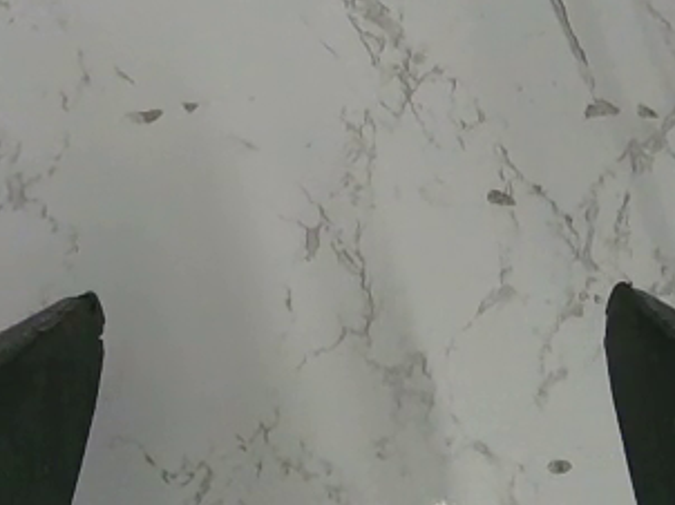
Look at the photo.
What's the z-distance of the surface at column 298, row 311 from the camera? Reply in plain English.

28.3 centimeters or so.

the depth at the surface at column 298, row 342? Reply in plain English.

Estimated at 28.0 centimeters.

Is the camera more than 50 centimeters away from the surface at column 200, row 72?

no

